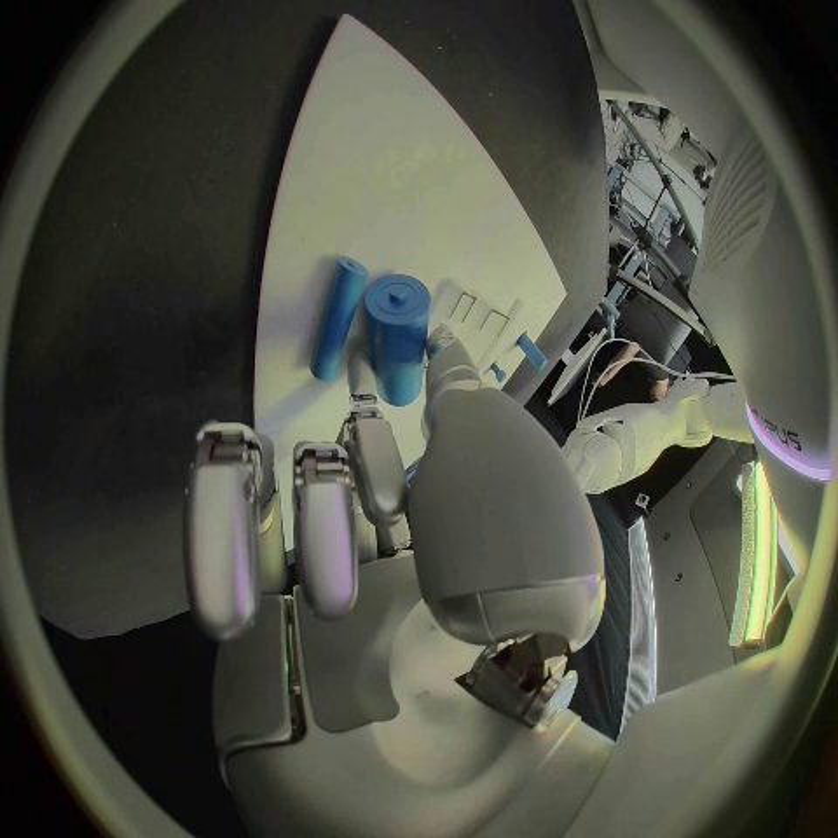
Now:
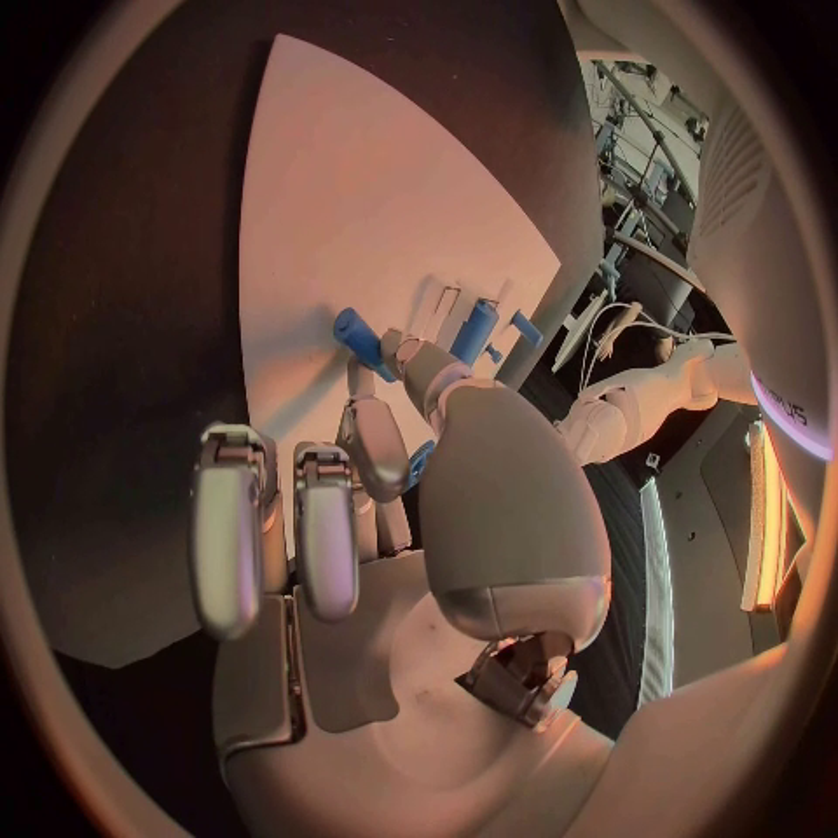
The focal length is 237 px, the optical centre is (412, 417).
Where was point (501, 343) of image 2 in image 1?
[506, 362]
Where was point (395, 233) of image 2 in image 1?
[422, 229]
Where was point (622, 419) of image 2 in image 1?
[618, 452]
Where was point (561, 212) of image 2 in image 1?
[571, 242]
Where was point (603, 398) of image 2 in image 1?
[600, 430]
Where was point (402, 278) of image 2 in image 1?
[423, 276]
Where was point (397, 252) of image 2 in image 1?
[421, 248]
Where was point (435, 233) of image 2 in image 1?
[458, 238]
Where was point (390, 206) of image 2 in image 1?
[421, 202]
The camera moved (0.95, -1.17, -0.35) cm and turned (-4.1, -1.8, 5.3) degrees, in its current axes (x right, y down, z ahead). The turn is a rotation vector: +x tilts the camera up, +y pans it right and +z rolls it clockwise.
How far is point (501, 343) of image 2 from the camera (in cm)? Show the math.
Same point in image 1: (506, 362)
Lens distortion: too large to triangulate
Estimated depth: about 30.6 cm
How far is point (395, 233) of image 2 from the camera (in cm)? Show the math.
Same point in image 1: (422, 229)
Lens distortion: too large to triangulate
Estimated depth: about 10.6 cm
